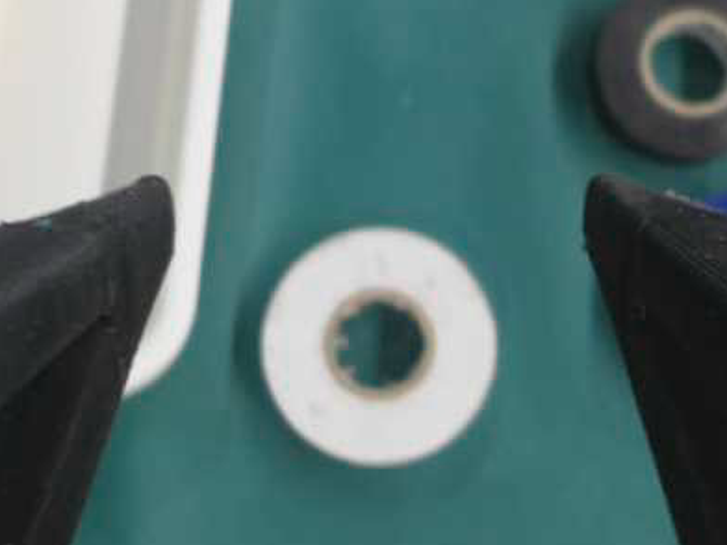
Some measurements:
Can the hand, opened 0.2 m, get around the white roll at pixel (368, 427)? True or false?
true
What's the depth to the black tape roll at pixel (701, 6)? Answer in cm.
about 40.3 cm
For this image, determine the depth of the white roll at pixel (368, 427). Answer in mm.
about 379 mm
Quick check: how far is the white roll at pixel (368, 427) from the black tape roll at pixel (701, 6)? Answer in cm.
about 18.1 cm
